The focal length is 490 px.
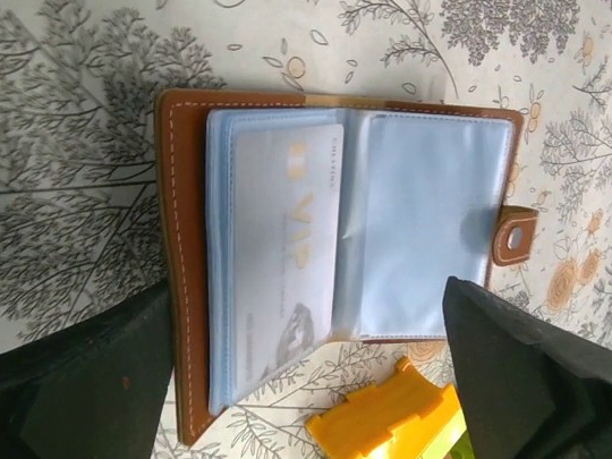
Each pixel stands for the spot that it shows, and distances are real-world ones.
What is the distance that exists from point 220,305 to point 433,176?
0.09m

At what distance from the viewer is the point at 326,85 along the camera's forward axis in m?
0.18

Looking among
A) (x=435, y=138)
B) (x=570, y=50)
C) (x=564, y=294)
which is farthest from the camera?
(x=564, y=294)

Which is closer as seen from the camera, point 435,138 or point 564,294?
point 435,138

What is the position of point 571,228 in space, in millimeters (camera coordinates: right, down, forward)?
(185, -1, 331)

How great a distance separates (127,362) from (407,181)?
11.6 centimetres

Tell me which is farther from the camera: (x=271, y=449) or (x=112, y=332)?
(x=271, y=449)

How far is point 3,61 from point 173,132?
1.73 inches

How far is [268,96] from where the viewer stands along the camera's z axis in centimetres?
15.0

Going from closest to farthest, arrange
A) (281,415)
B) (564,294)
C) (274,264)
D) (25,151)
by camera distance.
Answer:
(25,151)
(274,264)
(281,415)
(564,294)

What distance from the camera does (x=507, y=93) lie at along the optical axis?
247 millimetres

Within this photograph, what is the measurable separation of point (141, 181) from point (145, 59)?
0.04 meters

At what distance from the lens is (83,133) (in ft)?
0.45

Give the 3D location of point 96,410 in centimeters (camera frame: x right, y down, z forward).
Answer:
(-3.9, 3.4, 9.2)

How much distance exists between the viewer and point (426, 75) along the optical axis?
0.21 metres

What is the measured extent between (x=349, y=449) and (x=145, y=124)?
0.15 meters

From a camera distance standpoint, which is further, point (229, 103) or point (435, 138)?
point (435, 138)

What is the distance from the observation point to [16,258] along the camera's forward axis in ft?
0.44

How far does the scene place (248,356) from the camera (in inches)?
6.12

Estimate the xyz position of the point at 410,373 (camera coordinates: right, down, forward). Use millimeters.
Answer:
(54, 74, 248)

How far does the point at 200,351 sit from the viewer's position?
145 millimetres

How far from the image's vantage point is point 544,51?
0.26 meters

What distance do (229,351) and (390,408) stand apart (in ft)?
0.35
